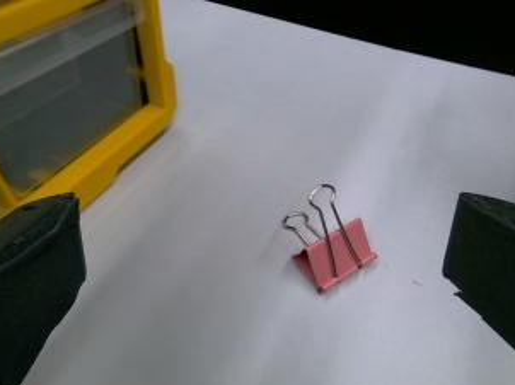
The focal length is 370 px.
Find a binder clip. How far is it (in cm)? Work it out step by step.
Location: (333, 258)
Edges: (296, 263), (343, 224)
Size in the image = sqrt((343 - 296)**2 + (263 - 224)**2) = 61 px
Physical size ~ 3.6 cm
Depth = focal length * physical size / size in the image = 370 * 3.6 / 61 = 21.8 cm
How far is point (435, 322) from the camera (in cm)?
19.8
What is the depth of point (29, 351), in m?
0.070
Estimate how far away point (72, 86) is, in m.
0.210
